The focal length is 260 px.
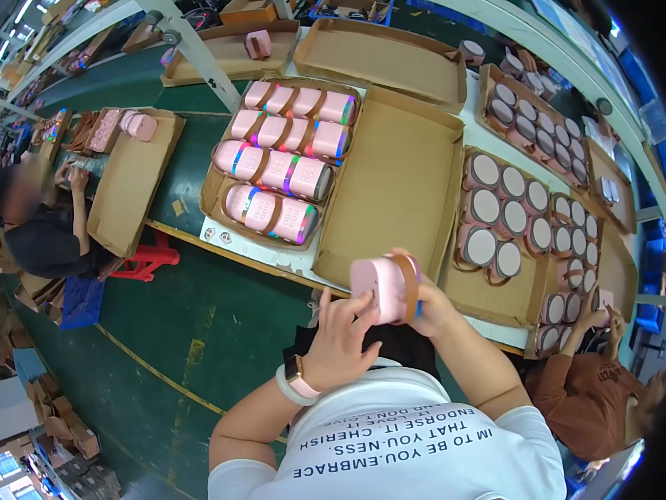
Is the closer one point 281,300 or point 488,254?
point 488,254

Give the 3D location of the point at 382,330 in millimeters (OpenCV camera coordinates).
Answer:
(106, 163, 504)

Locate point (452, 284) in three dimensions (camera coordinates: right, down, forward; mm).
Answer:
(312, 85, 609)

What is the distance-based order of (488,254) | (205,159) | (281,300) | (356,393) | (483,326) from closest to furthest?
(356,393) < (488,254) < (483,326) < (205,159) < (281,300)

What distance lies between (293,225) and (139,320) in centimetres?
156.0

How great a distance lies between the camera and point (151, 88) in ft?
2.231

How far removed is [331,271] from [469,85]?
0.747 metres

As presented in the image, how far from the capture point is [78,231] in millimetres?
615

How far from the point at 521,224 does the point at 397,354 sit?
47.4 cm

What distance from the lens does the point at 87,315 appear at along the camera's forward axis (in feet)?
3.902

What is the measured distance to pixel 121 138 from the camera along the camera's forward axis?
0.667m

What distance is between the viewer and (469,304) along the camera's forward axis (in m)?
0.563

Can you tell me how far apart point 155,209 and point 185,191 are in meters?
0.135

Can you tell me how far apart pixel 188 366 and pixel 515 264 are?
5.513ft

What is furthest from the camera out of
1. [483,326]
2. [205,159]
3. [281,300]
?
[281,300]

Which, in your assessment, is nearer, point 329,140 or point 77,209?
point 329,140

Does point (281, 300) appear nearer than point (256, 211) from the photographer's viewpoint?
No

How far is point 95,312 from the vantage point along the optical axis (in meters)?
1.266

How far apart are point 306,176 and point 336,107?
0.196m

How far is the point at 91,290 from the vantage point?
1.234 m

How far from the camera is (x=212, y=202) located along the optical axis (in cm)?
62.1

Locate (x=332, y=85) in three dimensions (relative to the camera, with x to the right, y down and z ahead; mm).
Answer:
(12, -439, 585)

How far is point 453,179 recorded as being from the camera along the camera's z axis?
23.58 inches
